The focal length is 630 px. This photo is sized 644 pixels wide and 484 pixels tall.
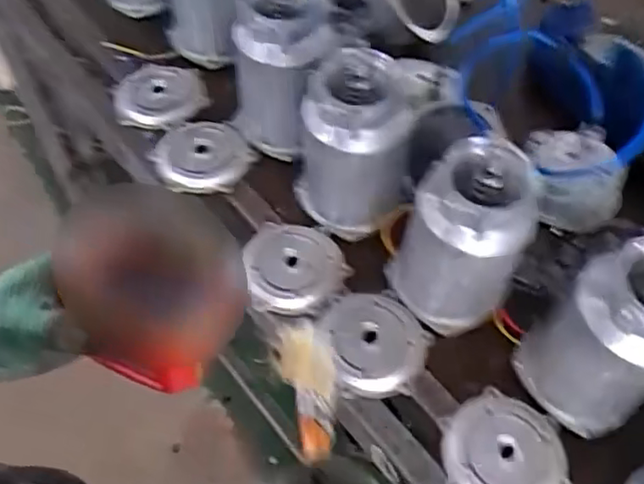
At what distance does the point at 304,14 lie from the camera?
0.781 meters

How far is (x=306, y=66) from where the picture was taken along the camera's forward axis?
754mm

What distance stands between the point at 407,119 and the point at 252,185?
0.285 m

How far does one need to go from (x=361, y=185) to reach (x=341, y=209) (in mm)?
49

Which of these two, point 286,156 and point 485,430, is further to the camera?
point 286,156

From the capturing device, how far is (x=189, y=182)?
892 mm

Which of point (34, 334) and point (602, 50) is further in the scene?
point (602, 50)

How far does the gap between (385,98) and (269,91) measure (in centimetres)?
22.3

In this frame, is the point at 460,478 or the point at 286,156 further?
the point at 286,156

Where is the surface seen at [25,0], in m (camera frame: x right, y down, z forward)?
(-0.551, -0.449, 1.206)

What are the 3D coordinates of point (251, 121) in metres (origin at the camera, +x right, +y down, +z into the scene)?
(-0.101, -0.173, 0.915)

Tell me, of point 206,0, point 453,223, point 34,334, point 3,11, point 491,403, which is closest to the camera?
point 34,334

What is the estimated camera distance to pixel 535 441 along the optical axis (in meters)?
0.657

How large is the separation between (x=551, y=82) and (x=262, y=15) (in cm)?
43.5

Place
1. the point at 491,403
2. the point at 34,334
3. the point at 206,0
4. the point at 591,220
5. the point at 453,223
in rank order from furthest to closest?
the point at 206,0, the point at 591,220, the point at 491,403, the point at 453,223, the point at 34,334

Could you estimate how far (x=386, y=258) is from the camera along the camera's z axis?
31.54 inches

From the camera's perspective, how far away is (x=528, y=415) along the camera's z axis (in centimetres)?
67.5

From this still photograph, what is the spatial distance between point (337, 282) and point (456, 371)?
179mm

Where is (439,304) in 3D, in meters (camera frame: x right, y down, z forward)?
(0.137, 0.073, 0.728)

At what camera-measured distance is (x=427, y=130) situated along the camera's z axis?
0.833 metres

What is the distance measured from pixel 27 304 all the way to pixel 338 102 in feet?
1.308

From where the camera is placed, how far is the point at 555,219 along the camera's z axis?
31.91 inches

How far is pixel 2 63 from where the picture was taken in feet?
4.581
